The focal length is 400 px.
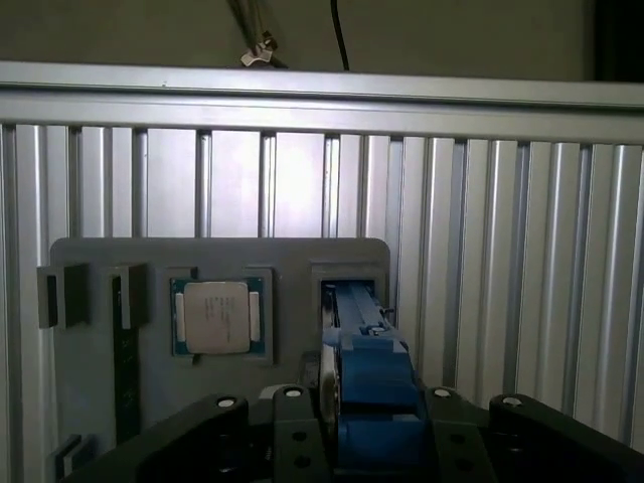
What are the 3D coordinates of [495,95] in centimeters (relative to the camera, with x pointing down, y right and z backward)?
(-9.4, 10.7, -24.4)

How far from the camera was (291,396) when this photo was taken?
4.43 inches

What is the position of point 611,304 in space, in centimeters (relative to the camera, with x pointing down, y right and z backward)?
(3.8, 18.7, -25.5)

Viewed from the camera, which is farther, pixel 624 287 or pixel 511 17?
pixel 511 17

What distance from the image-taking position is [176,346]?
0.23 meters

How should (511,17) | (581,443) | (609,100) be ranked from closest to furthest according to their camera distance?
1. (581,443)
2. (609,100)
3. (511,17)

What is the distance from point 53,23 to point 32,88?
98.3 centimetres

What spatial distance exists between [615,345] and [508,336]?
0.07 metres

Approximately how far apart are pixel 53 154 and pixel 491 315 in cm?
29.1

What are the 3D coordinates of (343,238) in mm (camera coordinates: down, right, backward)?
(-5, 13, -243)

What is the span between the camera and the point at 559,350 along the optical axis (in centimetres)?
25.6

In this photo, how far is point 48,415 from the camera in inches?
9.95

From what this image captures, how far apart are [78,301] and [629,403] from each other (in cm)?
35.5

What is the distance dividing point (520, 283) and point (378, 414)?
185 mm

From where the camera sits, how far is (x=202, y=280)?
231 mm

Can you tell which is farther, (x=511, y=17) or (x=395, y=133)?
(x=511, y=17)

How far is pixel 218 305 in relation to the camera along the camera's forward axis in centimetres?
22.8

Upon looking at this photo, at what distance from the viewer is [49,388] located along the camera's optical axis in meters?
0.25

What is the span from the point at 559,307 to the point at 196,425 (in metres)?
0.24

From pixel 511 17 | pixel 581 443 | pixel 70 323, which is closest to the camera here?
pixel 581 443

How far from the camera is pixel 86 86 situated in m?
0.24

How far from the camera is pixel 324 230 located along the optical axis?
9.80 inches

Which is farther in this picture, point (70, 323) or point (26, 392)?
point (26, 392)
